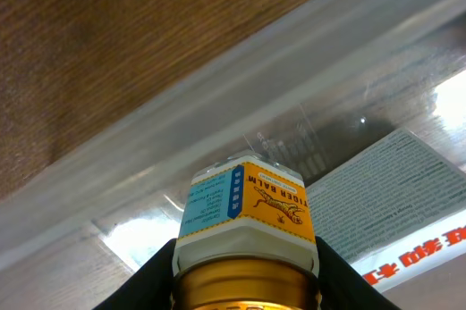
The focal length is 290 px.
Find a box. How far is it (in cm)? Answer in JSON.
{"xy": [403, 213], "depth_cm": 10.3}
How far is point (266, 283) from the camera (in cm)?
6.7
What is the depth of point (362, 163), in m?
0.133
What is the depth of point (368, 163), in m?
0.130
